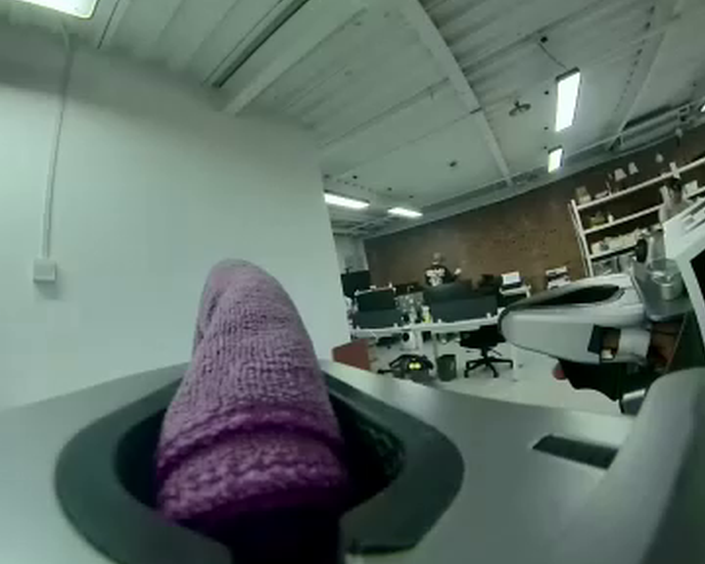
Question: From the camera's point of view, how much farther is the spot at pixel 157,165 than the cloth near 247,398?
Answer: 106.4 cm

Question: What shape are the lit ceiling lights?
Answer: Long rectangles

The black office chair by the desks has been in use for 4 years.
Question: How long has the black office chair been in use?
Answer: 4 years

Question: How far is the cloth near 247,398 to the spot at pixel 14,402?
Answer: 128.8 cm

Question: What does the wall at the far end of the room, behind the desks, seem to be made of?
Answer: Brown brick

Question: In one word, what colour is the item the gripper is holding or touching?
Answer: Purple

